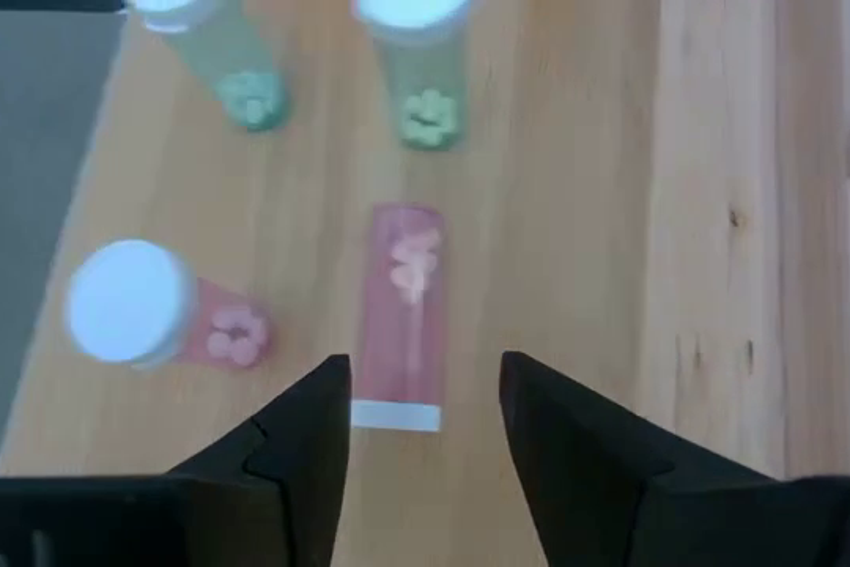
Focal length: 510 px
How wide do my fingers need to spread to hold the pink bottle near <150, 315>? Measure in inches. Close to 0.9in.
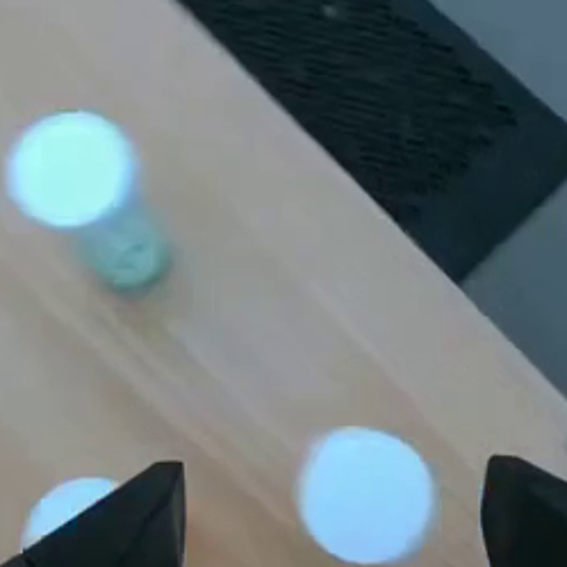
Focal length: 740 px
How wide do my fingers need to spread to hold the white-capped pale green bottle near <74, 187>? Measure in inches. Close to 0.9in.
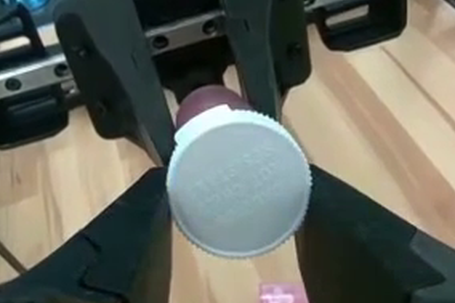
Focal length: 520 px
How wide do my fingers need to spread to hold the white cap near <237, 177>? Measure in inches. Close to 1.0in.
